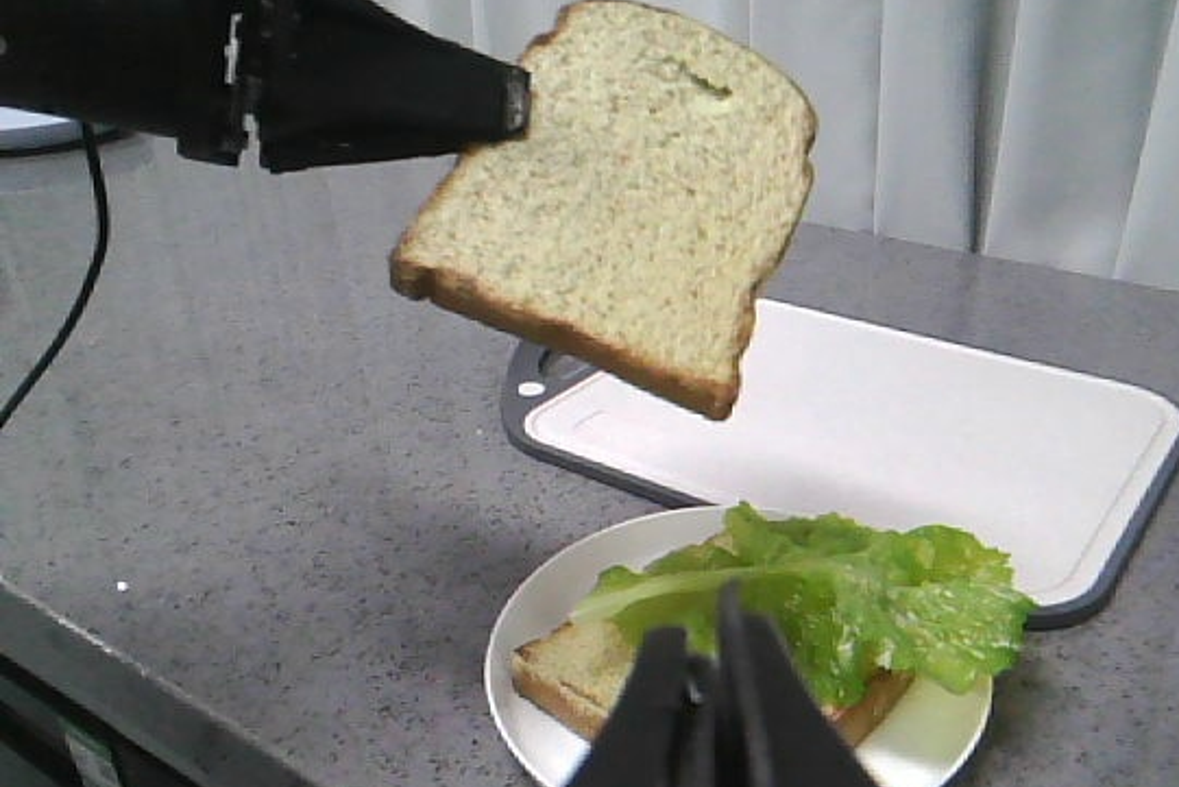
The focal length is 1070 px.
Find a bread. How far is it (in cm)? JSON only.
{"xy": [617, 234], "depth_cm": 33.4}
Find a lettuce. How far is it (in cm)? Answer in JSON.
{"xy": [922, 600], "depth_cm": 38.4}
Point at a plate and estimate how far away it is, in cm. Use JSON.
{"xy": [922, 742], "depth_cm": 37.3}
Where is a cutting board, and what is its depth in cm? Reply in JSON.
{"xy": [883, 426], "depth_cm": 57.6}
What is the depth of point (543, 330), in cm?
32.6
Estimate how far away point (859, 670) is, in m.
0.37
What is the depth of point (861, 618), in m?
0.37
